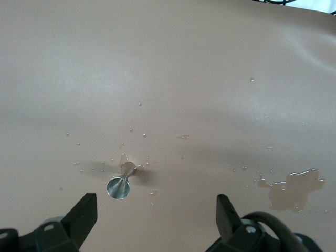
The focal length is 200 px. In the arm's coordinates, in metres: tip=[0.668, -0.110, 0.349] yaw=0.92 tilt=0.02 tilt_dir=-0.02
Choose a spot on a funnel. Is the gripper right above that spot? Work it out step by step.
Funnel: pixel (120, 183)
Going straight down, the gripper lands at: (163, 137)
Offset right in the picture ≈ -0.090 m
Offset up in the picture ≈ -0.080 m
Picture right, in the arm's axes = (cos(yaw), sin(yaw)) = (cos(0.92), sin(0.92)) = (0.606, 0.796)
Picture up, in the arm's axes = (-sin(yaw), cos(yaw)) = (-0.796, 0.606)
Move = offset right × picture right + offset up × picture up = -0.090 × (0.606, 0.796) + (-0.080) × (-0.796, 0.606) = (0.009, -0.120) m
New position = tip + move = (0.668, -0.110) + (0.009, -0.120) = (0.677, -0.230) m
Distance to move = √(0.009² + (-0.120)²) = 0.120 m
Lined up (within 0.02 m)? 0.120 ≥ 0.02, so no
